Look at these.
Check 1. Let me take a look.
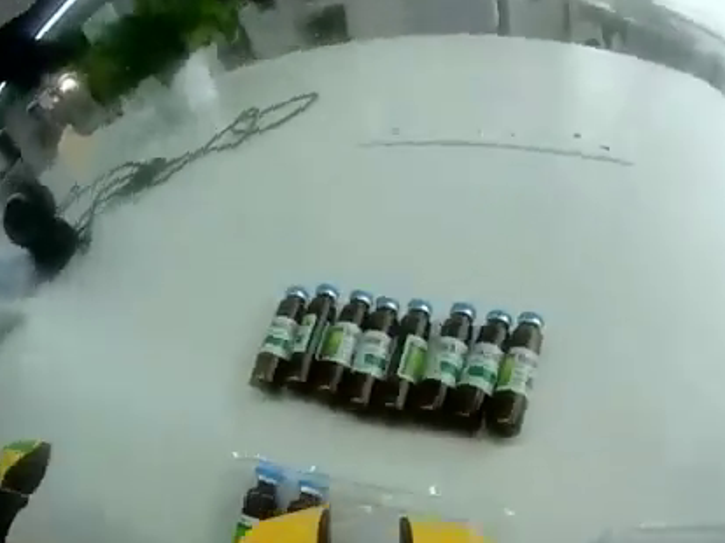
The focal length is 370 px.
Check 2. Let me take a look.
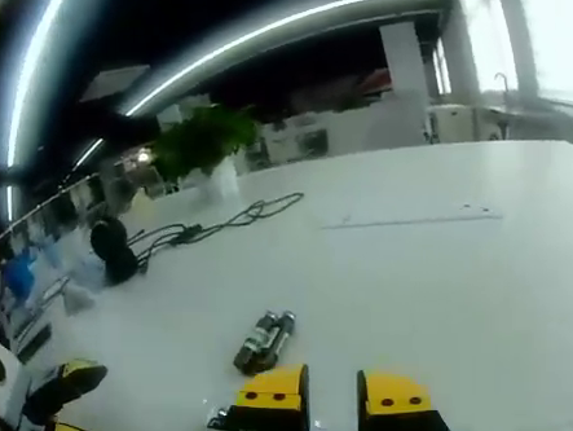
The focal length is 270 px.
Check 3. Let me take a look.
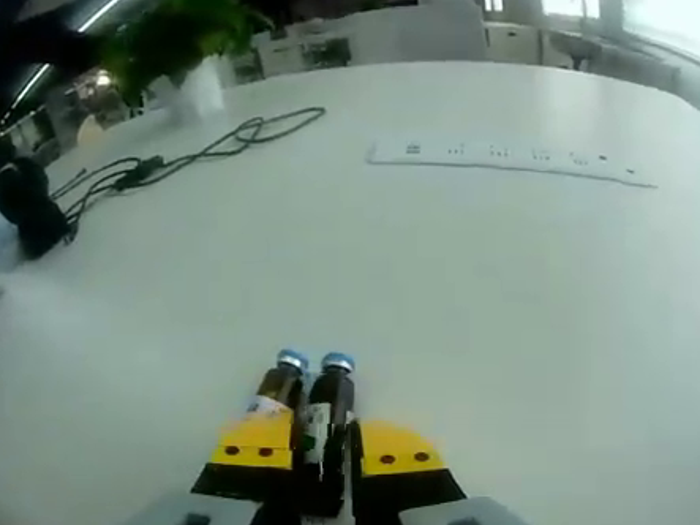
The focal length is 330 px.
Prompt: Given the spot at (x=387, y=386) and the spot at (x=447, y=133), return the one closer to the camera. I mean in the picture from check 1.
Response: spot at (x=387, y=386)

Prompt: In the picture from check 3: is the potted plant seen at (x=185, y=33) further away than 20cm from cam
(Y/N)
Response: Y

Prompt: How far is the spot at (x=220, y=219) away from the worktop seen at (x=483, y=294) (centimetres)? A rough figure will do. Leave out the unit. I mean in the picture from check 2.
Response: 59

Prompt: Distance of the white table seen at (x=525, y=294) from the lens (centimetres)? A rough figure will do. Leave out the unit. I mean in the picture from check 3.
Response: 16

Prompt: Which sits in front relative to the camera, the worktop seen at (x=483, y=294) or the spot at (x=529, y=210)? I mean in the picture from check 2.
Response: worktop seen at (x=483, y=294)

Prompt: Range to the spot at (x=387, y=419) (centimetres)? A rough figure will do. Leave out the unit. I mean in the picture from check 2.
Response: 6

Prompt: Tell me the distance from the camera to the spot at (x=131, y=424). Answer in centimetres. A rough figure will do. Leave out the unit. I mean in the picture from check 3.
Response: 14

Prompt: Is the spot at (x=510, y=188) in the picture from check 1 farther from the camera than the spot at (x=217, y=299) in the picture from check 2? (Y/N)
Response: N

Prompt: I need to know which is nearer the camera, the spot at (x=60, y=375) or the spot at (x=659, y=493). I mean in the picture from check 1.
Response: spot at (x=659, y=493)

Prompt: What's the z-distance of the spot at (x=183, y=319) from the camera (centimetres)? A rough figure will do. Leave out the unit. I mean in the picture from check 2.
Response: 33

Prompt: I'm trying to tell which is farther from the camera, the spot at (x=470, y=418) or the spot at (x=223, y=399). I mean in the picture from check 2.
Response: spot at (x=223, y=399)

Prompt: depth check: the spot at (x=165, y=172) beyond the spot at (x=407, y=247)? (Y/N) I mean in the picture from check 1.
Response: Y

